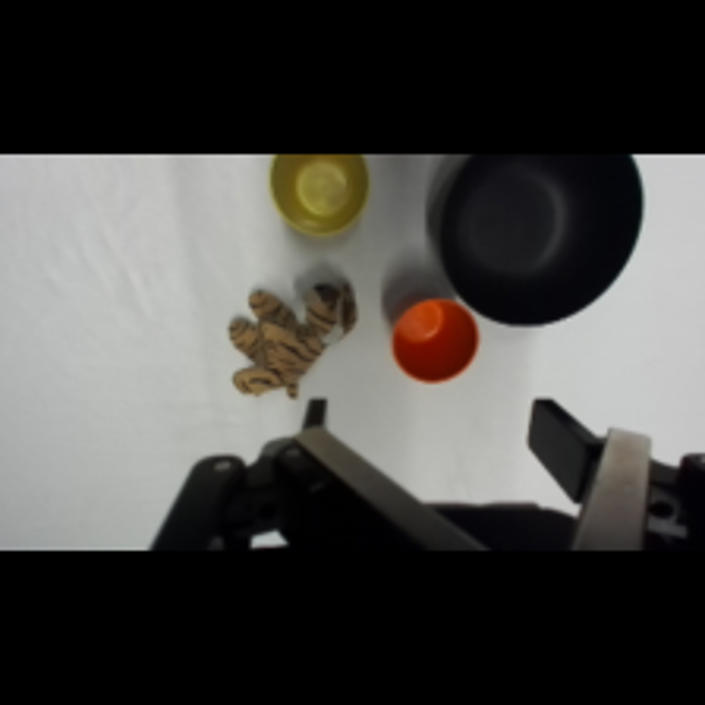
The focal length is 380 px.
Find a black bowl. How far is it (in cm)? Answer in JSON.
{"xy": [536, 237], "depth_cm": 38.9}
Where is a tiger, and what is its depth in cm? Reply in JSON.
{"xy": [287, 341], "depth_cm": 35.4}
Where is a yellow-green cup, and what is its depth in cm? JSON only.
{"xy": [319, 190], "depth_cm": 36.8}
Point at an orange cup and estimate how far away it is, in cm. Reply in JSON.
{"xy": [435, 341], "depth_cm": 41.2}
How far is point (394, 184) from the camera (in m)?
0.37
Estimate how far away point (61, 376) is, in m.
0.43
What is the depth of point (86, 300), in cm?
39.9
